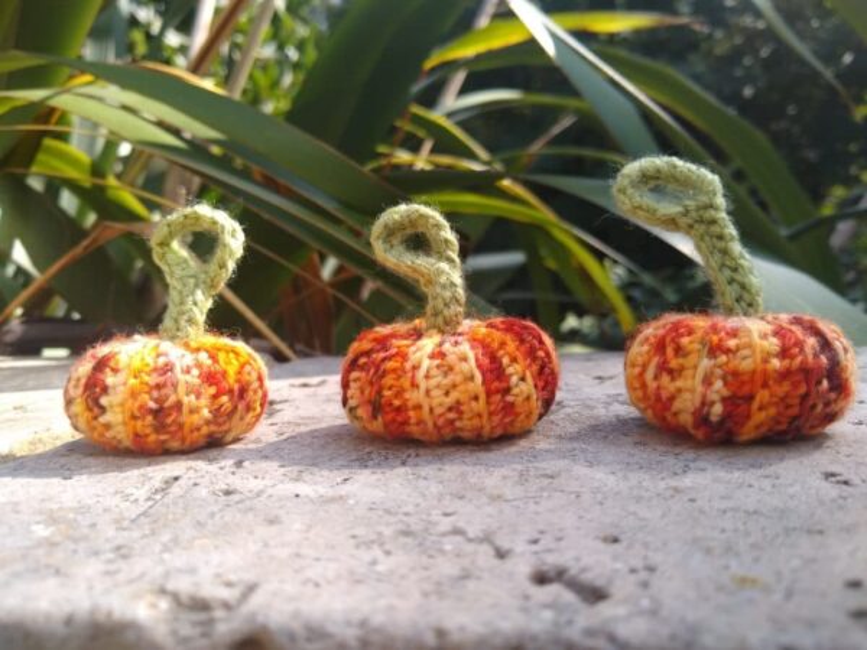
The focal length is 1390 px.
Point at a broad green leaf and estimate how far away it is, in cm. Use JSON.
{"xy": [689, 150], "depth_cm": 80.9}
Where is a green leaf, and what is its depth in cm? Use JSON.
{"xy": [564, 20], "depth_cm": 103.6}
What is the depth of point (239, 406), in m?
0.62
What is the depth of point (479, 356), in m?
0.60
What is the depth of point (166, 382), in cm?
59.7
